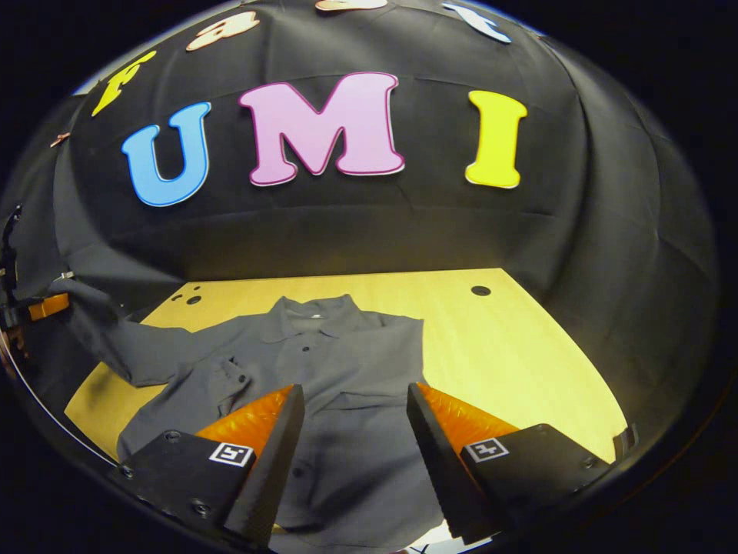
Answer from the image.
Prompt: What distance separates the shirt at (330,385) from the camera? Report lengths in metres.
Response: 0.330m

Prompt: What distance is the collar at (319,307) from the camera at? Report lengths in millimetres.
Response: 570mm

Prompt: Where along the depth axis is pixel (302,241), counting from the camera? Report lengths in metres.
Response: 0.644m

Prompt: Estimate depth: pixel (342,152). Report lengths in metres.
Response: 0.485m

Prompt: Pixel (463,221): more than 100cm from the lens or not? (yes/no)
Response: No

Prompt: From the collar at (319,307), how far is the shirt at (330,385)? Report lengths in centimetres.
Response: 26.8cm

